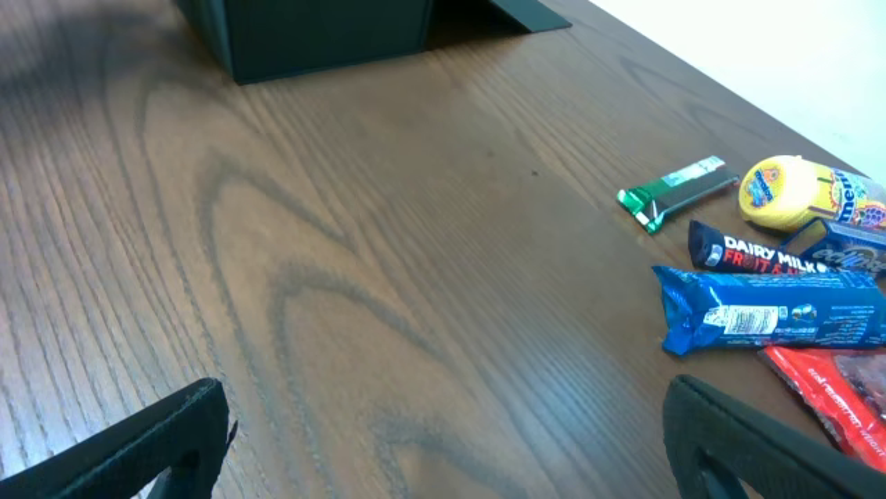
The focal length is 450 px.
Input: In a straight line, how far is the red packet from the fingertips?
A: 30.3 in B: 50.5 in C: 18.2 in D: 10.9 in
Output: D
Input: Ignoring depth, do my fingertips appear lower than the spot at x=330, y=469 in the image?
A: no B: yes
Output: A
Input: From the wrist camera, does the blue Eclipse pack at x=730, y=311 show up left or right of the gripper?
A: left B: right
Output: B
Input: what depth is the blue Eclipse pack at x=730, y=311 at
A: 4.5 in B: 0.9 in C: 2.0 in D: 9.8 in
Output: D
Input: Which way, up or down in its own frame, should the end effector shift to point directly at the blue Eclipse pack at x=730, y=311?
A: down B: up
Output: A
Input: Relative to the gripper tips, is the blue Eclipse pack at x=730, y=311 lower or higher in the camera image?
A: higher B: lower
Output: A
